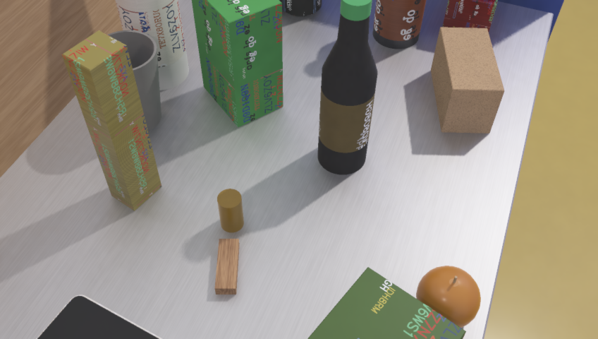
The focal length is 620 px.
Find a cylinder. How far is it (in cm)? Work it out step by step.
Pixel: (230, 210)
Endpoints: (228, 188), (232, 231)
Size in the image = sqrt((232 - 228)^2 + (231 - 188)^2) = 43 px
Real size: about 5.0 cm
Depth = focal length * real size / size in the image = 620 * 5.0 / 43 = 72.1 cm
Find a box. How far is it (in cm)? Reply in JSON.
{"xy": [241, 55], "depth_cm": 72.5}
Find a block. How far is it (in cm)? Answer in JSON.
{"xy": [227, 266], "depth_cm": 65.7}
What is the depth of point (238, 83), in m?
0.75
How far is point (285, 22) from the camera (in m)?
0.95
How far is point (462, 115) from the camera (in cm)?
78.0
